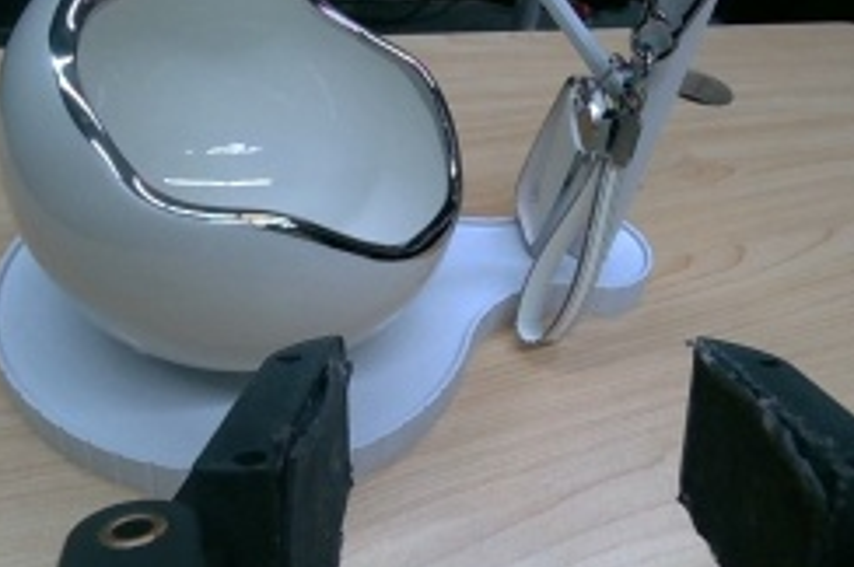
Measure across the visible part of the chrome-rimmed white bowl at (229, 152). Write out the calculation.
True span ≈ 11.9 cm
Edge pixels: (17, 28), (407, 296)
Span in pixels = √((407 − 17)² + (296 − 28)²) = 473 px
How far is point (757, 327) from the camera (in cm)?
33.3
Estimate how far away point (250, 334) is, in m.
0.204
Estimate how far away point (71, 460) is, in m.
0.231
